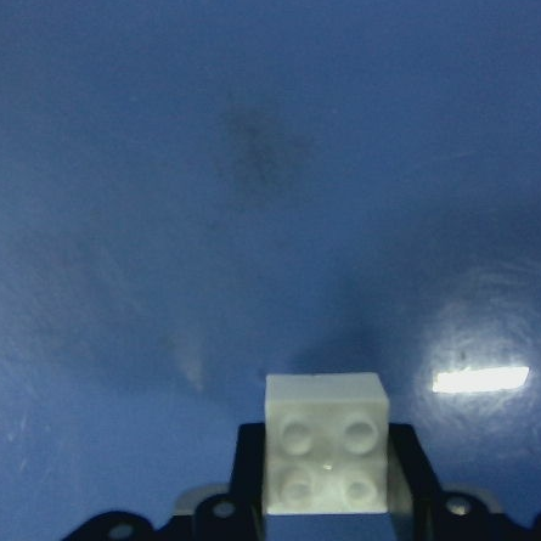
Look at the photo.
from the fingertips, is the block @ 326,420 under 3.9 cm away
Yes
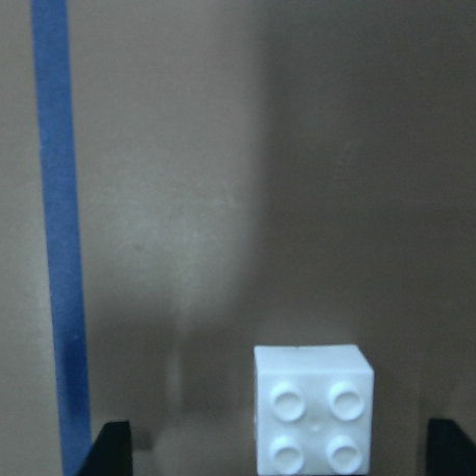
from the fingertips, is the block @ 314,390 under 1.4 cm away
No
